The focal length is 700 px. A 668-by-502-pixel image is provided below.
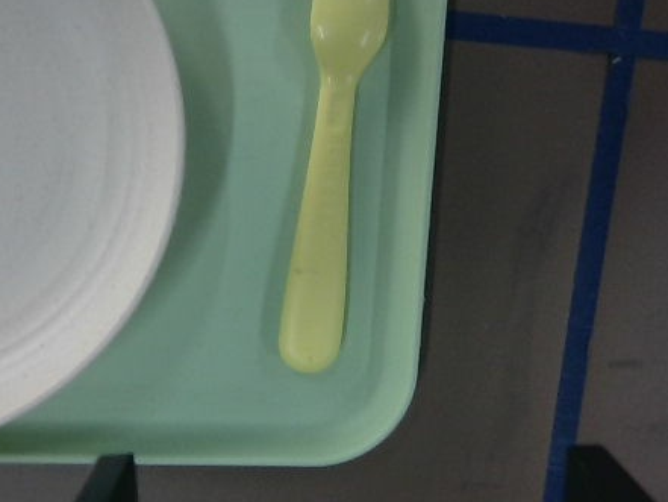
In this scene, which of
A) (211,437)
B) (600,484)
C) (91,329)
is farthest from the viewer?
(211,437)

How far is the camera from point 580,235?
0.26 m

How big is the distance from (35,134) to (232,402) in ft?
0.38

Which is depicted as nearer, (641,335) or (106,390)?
(106,390)

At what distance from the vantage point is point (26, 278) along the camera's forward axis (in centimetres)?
23.3

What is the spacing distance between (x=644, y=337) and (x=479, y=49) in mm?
125

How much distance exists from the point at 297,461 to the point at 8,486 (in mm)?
105

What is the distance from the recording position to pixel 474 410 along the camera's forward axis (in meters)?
0.27

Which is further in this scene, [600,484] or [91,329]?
[91,329]

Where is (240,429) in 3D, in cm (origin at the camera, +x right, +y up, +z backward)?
(-3.3, -6.3, -25.0)

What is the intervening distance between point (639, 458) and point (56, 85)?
0.835ft

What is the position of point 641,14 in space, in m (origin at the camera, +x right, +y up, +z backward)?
(0.108, 0.083, -0.250)

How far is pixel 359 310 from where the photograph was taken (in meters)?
0.25

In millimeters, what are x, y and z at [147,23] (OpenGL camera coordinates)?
(-56, 68, -205)

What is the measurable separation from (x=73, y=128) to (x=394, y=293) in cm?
12.3

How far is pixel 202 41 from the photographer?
0.760 ft

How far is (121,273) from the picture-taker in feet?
0.74

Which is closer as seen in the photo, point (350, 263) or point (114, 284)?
point (114, 284)

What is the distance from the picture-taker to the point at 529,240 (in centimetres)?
26.0

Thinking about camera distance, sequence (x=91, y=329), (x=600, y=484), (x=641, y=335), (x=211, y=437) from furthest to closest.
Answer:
1. (x=641, y=335)
2. (x=211, y=437)
3. (x=91, y=329)
4. (x=600, y=484)

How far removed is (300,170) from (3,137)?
0.328 feet

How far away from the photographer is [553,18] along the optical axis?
0.808ft

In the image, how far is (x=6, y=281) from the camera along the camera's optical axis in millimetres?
233
